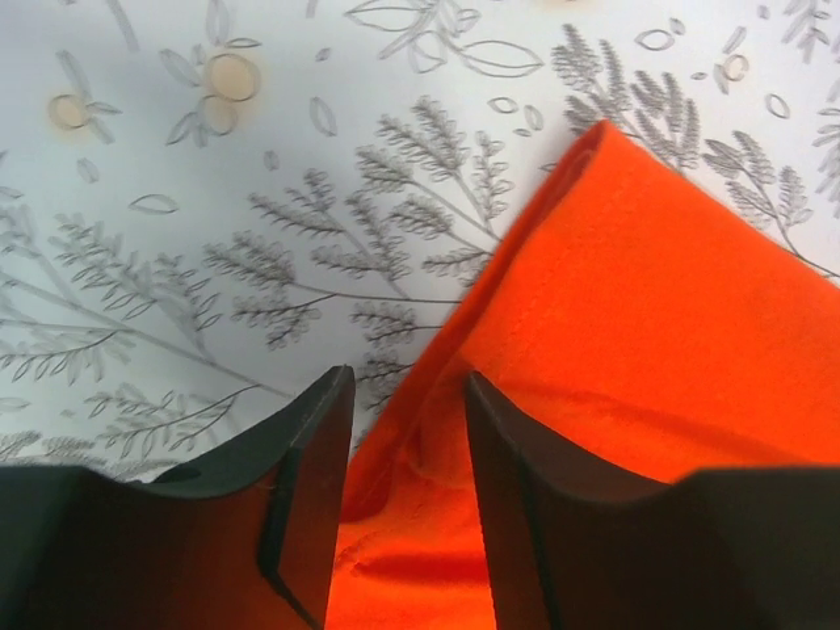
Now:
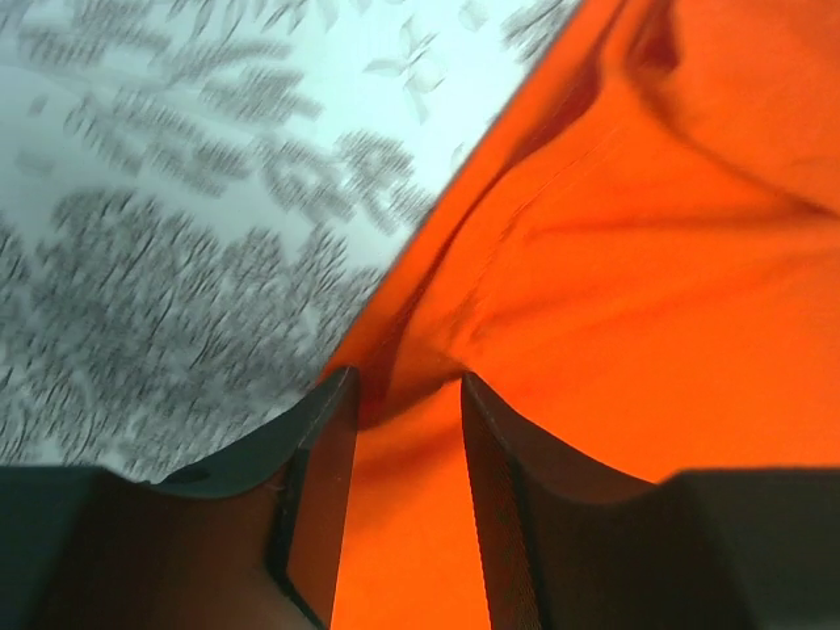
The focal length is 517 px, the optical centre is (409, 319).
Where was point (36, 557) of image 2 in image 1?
on the gripper
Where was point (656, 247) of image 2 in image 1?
hidden
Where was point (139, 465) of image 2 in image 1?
out of view
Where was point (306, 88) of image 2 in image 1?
hidden
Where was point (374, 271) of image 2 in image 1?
hidden
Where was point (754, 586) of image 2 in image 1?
on the gripper
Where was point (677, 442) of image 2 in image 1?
out of view
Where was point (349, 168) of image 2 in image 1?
hidden
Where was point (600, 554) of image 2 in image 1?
on the gripper
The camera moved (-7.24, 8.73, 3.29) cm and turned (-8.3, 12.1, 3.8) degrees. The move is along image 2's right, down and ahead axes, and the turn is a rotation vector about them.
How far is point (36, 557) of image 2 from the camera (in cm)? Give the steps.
Match in image 1: it moves with the camera, so can't triangulate
Depth ≈ 3.1 cm
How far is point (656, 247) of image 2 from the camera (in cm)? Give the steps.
Match in image 1: hidden, so can't triangulate
Depth ≈ 15.8 cm
